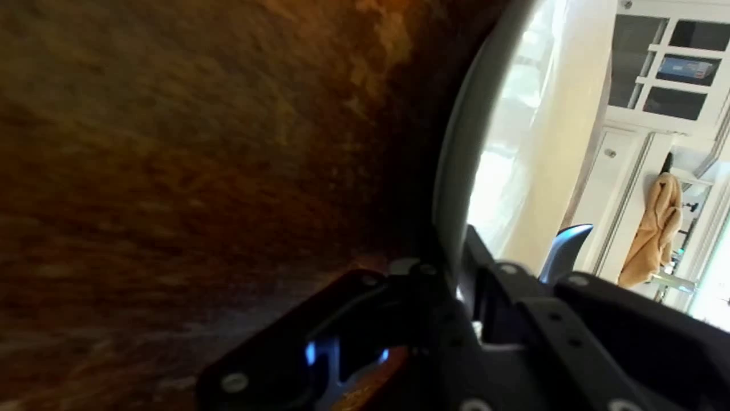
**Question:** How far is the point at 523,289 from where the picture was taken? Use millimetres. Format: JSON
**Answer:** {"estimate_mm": 117}

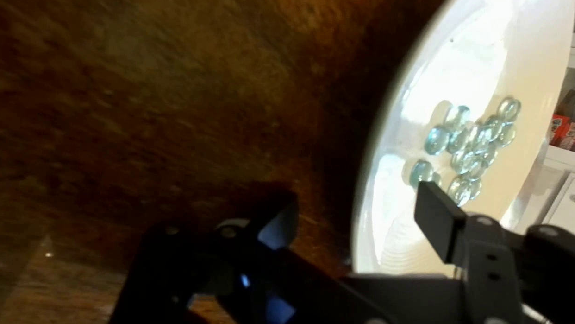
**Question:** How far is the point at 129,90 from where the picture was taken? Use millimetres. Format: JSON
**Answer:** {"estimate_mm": 95}

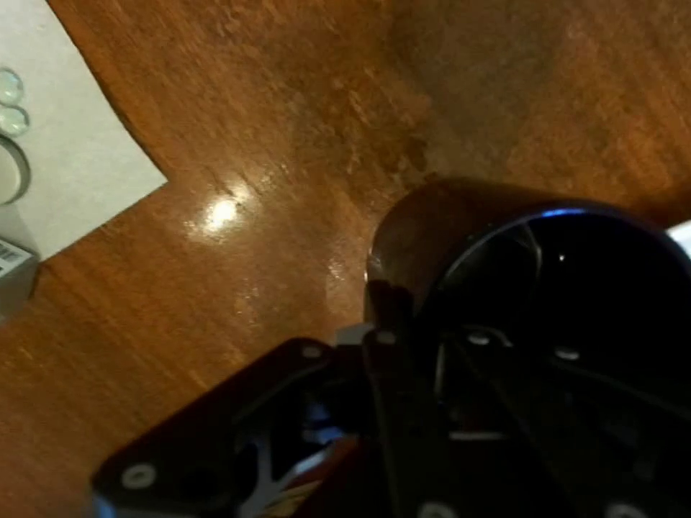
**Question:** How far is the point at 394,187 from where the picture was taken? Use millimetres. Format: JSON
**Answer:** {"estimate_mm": 326}

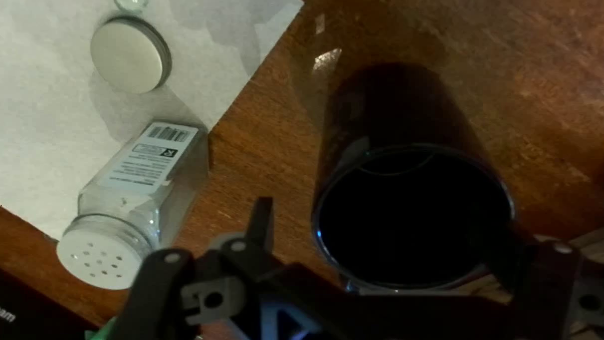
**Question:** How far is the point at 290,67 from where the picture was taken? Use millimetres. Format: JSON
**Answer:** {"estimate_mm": 217}

